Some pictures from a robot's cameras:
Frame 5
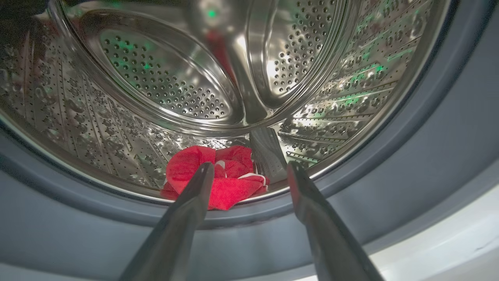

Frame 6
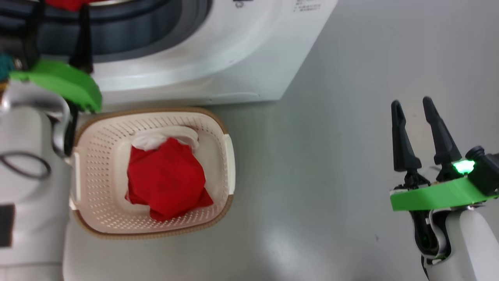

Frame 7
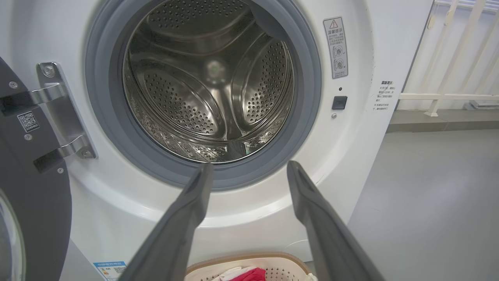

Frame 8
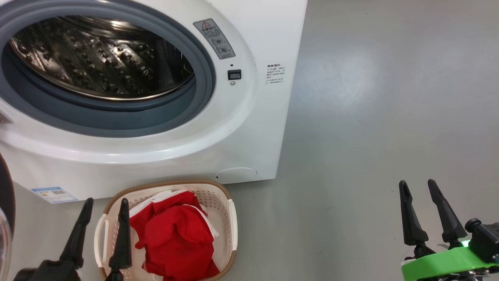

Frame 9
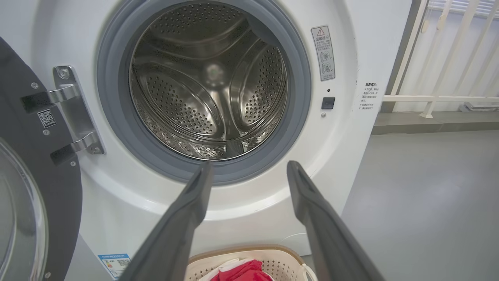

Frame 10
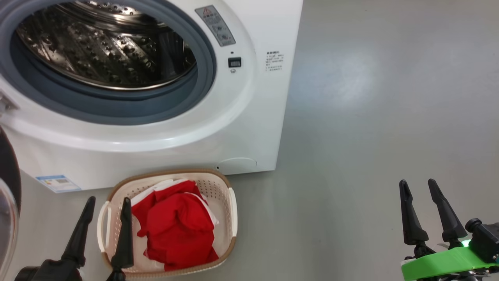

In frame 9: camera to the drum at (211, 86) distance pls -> The drum at (211, 86) sits about 25.8 in away.
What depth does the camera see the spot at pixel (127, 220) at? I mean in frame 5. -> About 7.3 in from the camera.
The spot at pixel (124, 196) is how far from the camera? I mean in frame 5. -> The spot at pixel (124, 196) sits about 8.0 in away.
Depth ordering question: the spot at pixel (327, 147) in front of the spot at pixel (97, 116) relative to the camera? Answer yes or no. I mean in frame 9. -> no
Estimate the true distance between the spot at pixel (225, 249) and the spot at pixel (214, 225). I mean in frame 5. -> 1.1 in or so.
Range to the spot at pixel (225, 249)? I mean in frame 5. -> It's about 6.8 in away.
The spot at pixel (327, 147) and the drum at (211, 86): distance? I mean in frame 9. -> I'd say 18.0 in.
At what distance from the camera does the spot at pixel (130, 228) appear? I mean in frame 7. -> 14.2 in from the camera.
